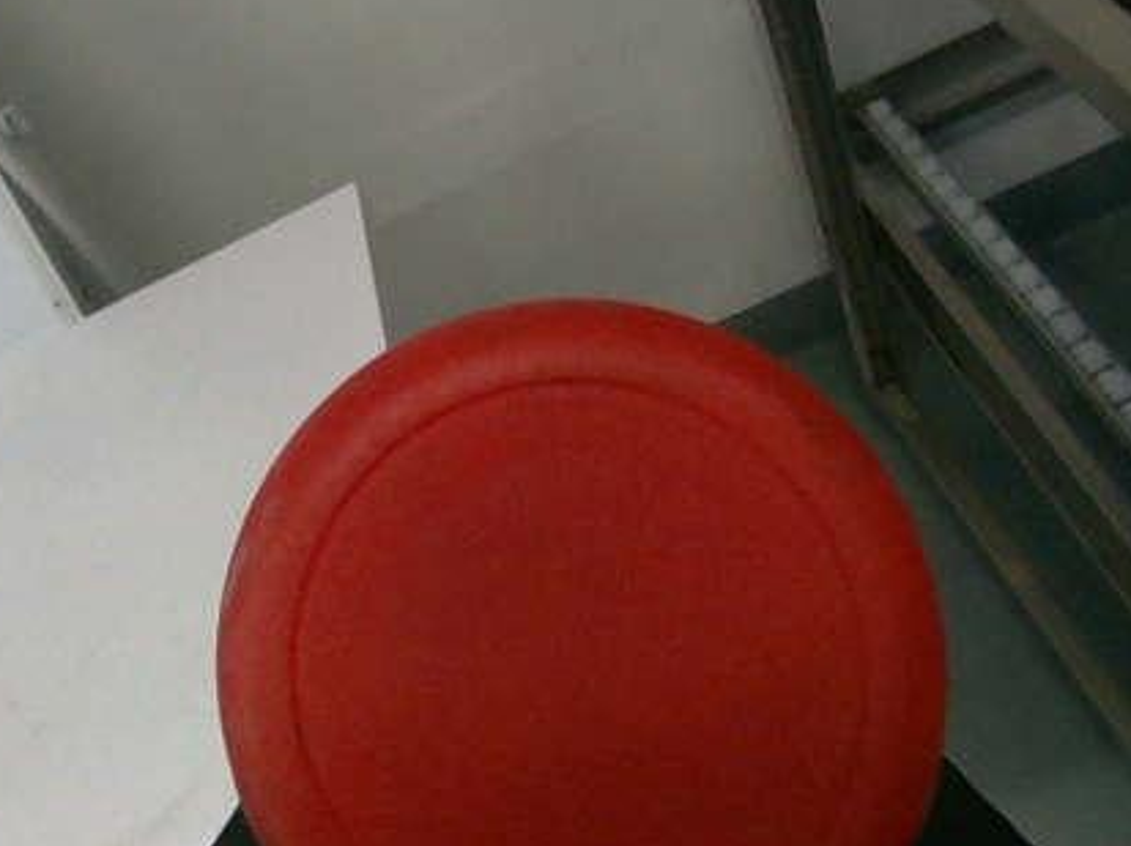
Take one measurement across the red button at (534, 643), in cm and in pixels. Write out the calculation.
Real size ≈ 4.3 cm
Endpoints: (217, 643), (946, 643)
Size in the image = 946 − 217 = 729 px
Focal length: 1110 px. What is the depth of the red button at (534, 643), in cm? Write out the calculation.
Depth = focal length × real size ÷ size in the image = 1110 × 4.3 ÷ 729 = 6.5 cm
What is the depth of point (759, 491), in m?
0.064
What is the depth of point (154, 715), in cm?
53.0
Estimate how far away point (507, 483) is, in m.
0.065
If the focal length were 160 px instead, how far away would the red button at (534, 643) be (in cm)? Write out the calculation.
Depth = focal length × real size ÷ size in the image = 160 × 4.3 ÷ 729 = 0.9 cm
